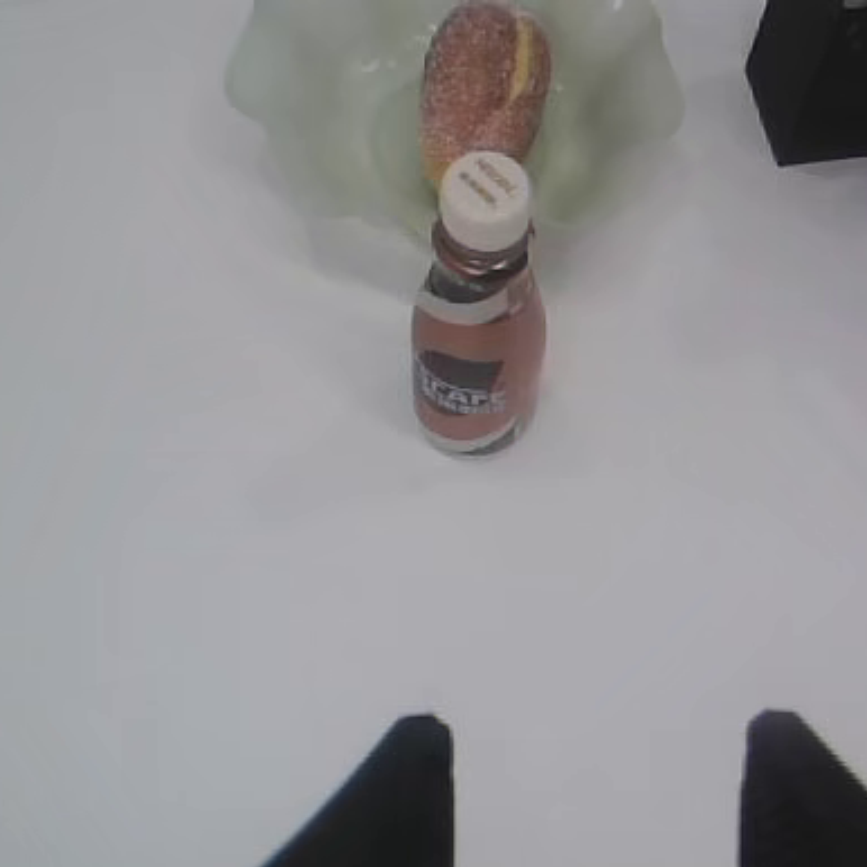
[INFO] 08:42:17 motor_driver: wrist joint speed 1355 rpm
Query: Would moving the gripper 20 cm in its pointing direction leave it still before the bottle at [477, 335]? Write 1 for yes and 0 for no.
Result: 1
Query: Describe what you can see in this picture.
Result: A small bottle with a reddish-brown label stands on a white surface in front of a pale green wavy-edged bowl holding a sugary-looking bread roll, with part of a black object at the upper right and your two dark gripper fingers at the bottom.
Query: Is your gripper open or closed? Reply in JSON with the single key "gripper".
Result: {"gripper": "open"}
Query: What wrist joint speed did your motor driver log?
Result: The logged wrist joint speed was 1355 rpm.
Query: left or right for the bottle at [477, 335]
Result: left
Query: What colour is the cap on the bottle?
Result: White or cream
